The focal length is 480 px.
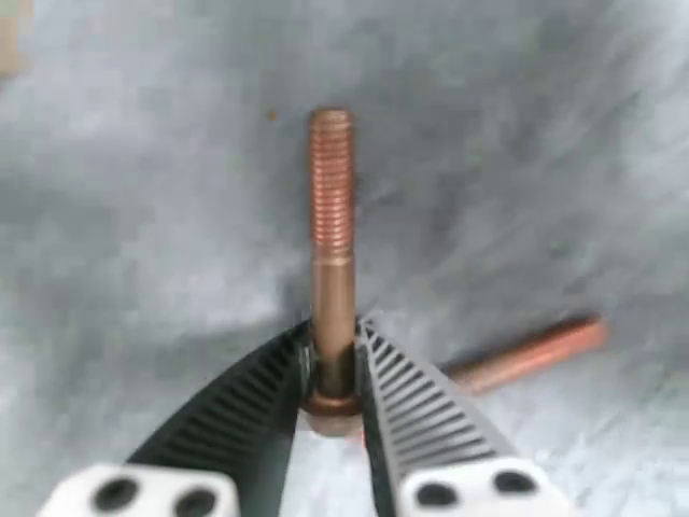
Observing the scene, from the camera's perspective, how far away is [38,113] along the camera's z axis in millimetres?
125

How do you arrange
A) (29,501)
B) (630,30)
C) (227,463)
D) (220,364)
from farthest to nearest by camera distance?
1. (29,501)
2. (220,364)
3. (630,30)
4. (227,463)

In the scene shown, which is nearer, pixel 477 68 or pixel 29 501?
pixel 477 68

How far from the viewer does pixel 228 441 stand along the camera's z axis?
3.44 inches

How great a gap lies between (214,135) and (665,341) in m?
0.15

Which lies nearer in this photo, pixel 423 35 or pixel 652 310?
pixel 423 35

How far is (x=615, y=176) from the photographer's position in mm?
127

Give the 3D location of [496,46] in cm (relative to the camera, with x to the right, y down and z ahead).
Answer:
(3.6, -5.0, 11.4)

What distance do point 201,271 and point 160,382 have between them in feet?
0.15

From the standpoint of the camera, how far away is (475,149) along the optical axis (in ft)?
0.41

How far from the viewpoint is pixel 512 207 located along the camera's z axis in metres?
0.13

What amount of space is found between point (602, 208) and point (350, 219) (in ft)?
0.23

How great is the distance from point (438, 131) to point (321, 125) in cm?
3.0

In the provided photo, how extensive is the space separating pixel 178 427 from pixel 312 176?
6.3 cm

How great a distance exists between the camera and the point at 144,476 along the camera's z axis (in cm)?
7.3

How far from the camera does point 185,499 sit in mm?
70

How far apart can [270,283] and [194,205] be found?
0.03 metres

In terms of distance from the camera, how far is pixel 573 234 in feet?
0.45

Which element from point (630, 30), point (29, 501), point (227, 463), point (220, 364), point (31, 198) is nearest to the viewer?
point (227, 463)

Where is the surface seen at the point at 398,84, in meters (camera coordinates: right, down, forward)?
(0.013, -0.043, 0.119)

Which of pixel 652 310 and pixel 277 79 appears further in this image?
pixel 652 310

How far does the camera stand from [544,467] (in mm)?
176

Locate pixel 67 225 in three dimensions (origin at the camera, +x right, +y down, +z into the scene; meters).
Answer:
(-0.079, -0.010, 0.139)
